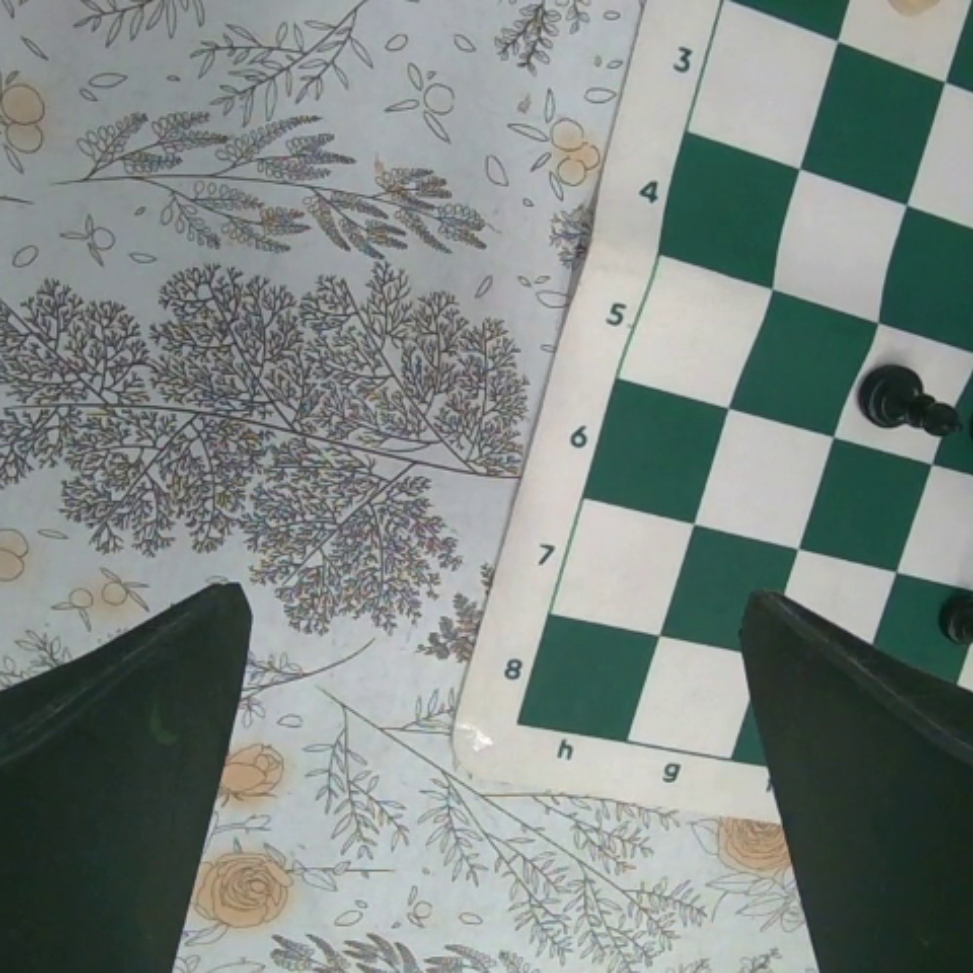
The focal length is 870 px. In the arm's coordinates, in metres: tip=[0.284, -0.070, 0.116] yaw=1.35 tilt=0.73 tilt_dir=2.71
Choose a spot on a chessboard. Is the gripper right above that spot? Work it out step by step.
Chessboard: pixel (880, 201)
Where the gripper would land: (433, 498)
Gap right in the image: about 0.135 m
Gap up in the image: about 0.088 m
Image right, in the arm's axes = (cos(yaw), sin(yaw)) = (cos(1.35), sin(1.35)) = (0.219, 0.976)
Image up, in the arm's axes = (-sin(yaw), cos(yaw)) = (-0.976, 0.219)
Move = gap right * image right + gap up * image up = 0.135 * (0.219, 0.976) + 0.088 * (-0.976, 0.219) = (-0.056, 0.151) m
Goal = tip + move = (0.284, -0.070) + (-0.056, 0.151) = (0.228, 0.081) m
Distance to move = sqrt((-0.056)^2 + 0.151^2) = 0.161 m
Lined up (within 0.02 m)? 0.161 >= 0.02, so no
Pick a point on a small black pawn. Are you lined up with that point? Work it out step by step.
Small black pawn: pixel (896, 404)
Where the gripper would land: (433, 498)
Gap right in the image: about 0.139 m
Gap up in the image: about 0.027 m
Image right, in the arm's axes = (cos(yaw), sin(yaw)) = (cos(1.35), sin(1.35)) = (0.219, 0.976)
Image up, in the arm's axes = (-sin(yaw), cos(yaw)) = (-0.976, 0.219)
Move = gap right * image right + gap up * image up = 0.139 * (0.219, 0.976) + 0.027 * (-0.976, 0.219) = (0.004, 0.142) m
Goal = tip + move = (0.284, -0.070) + (0.004, 0.142) = (0.288, 0.072) m
Distance to move = sqrt(0.004^2 + 0.142^2) = 0.142 m
Lined up (within 0.02 m)? 0.142 >= 0.02, so no
